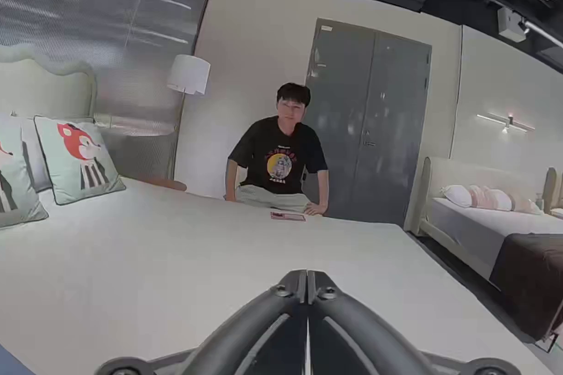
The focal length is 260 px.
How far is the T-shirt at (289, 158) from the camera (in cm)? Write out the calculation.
True size ≈ 60.8 cm
Edges: (237, 144), (327, 168)
Size in the image = √((327 - 237)² + (168 - 144)²) = 93 px
Distance from the camera = focal length · true size / size in the image = 260 · 60.8 / 93 = 170.0 cm
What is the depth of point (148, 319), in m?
0.369
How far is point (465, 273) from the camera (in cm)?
184.9
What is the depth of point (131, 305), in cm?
38.7
